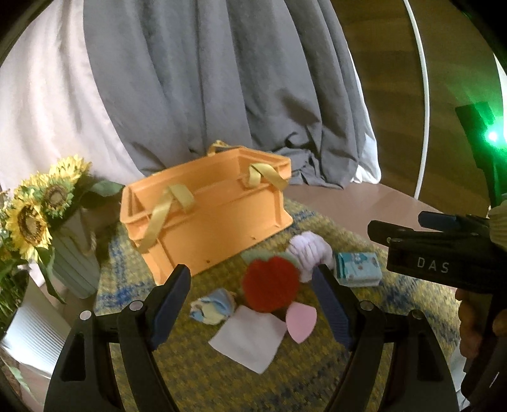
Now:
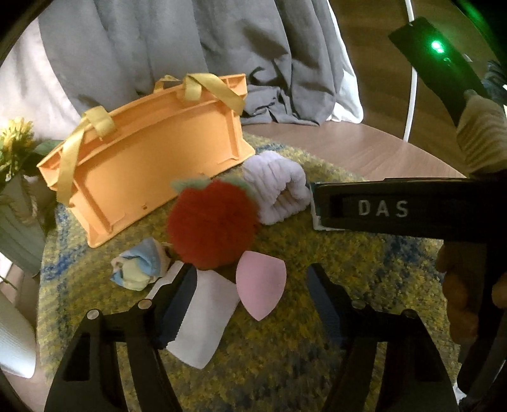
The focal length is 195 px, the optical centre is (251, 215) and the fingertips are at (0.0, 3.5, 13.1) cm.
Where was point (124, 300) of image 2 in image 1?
[197, 330]
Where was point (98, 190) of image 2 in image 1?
[172, 245]
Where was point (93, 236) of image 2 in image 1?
[163, 279]
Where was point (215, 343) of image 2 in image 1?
[270, 358]
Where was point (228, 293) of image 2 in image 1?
[280, 328]
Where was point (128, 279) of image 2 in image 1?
[207, 317]
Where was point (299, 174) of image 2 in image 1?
[328, 251]
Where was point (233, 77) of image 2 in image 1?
[281, 165]
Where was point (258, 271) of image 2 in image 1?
[301, 314]
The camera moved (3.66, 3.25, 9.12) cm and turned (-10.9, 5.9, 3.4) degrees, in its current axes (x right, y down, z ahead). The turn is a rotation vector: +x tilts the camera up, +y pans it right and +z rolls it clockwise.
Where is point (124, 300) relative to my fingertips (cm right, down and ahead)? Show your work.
Match in image 1: (197, 330)
Lens distortion: too large to triangulate
Estimated depth ≈ 14.9 cm
Right of the camera ≈ -12.5 cm
Down from the camera ≈ 8.4 cm
From the fingertips = (right, down, depth) - fingertips = (-12.5, 8.4, 14.9) - (0.0, 3.5, 13.1) = (-12.5, 4.9, 1.8) cm
Would the fingertips close on that exact spot? no
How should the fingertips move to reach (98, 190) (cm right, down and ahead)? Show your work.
Match in image 1: (172, 245)
Lens distortion: too large to triangulate
Estimated depth ≈ 17.9 cm
Right of the camera ≈ -18.2 cm
Down from the camera ≈ -3.0 cm
From the fingertips = (right, down, depth) - fingertips = (-18.2, -3.0, 17.9) - (0.0, 3.5, 13.1) = (-18.2, -6.5, 4.8) cm
Would the fingertips close on that exact spot? no
